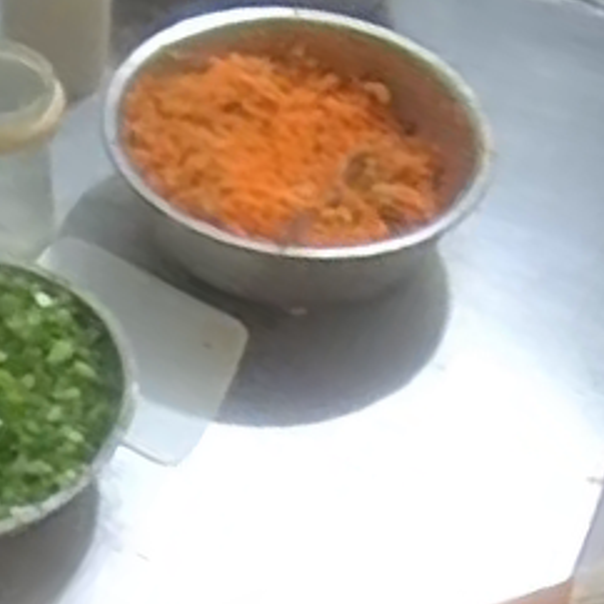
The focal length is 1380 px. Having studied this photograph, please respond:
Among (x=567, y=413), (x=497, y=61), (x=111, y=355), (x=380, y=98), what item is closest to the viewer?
(x=111, y=355)

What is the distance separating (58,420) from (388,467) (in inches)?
8.21

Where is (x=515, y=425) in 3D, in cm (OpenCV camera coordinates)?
(13.1, 7.6, 85.9)

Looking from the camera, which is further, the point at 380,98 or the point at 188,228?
the point at 380,98

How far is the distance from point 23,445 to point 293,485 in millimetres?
167

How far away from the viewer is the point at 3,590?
0.714 metres

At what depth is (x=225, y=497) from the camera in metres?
0.795

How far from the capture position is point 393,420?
0.862 metres

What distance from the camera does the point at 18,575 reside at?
0.720 metres

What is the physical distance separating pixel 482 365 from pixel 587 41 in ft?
1.244

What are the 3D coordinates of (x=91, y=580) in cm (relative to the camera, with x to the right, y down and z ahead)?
(-11.2, 14.8, 73.2)

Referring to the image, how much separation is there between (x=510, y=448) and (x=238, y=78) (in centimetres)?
29.6

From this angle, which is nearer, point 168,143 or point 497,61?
point 168,143

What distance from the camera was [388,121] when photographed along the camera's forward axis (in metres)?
0.970

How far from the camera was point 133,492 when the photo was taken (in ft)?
2.564

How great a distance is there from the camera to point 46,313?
793 mm

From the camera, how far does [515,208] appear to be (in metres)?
0.977

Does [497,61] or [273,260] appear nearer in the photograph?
[273,260]

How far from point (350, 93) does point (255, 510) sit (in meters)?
0.323

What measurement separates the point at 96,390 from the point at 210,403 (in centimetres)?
8.1

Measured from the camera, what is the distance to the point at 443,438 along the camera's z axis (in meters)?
0.857

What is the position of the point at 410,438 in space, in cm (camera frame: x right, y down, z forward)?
(6.6, 8.3, 85.5)

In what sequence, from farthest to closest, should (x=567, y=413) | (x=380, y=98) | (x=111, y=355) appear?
(x=380, y=98)
(x=567, y=413)
(x=111, y=355)
